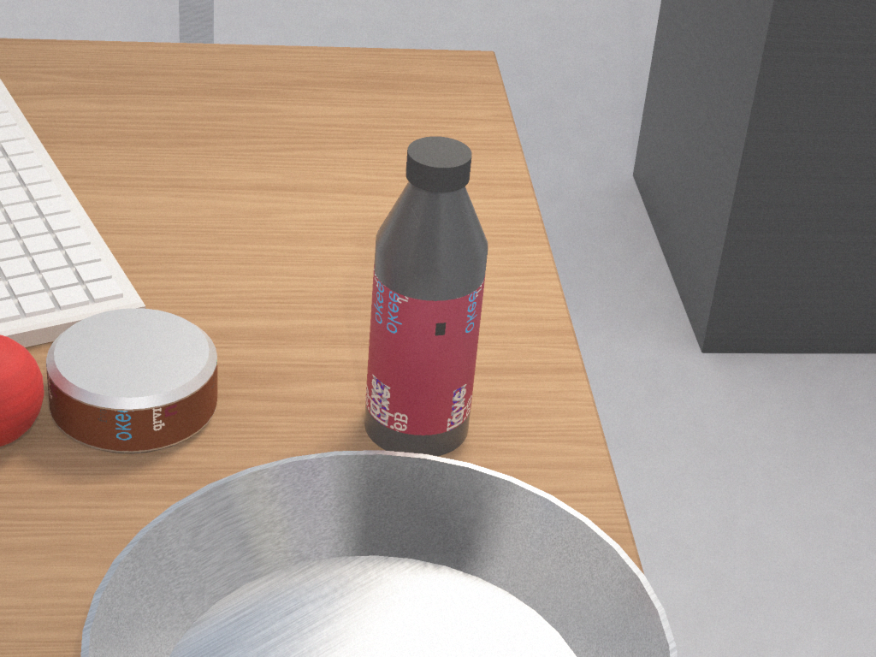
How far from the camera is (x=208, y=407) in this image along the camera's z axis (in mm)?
828

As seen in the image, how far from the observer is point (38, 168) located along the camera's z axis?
3.290 ft

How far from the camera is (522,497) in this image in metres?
0.75

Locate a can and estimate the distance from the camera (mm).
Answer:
(132, 380), 806 mm

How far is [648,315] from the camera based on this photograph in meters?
2.09

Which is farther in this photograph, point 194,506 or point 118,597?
point 194,506

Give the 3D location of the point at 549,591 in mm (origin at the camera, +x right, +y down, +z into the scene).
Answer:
(50, 118, 736)

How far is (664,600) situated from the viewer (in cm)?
166.6

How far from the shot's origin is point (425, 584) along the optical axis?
0.75m

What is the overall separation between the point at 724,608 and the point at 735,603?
0.01 m

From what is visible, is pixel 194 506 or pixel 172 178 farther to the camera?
pixel 172 178

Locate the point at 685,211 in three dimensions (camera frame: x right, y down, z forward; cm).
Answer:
(31.7, -15.0, 210.1)

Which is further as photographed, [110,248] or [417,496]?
[110,248]

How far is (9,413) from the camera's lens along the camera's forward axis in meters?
0.78

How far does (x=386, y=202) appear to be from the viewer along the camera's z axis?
103.5 centimetres

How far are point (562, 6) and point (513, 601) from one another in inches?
88.40

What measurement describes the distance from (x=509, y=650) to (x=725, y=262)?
129.0cm

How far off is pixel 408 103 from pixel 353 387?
33.4 cm
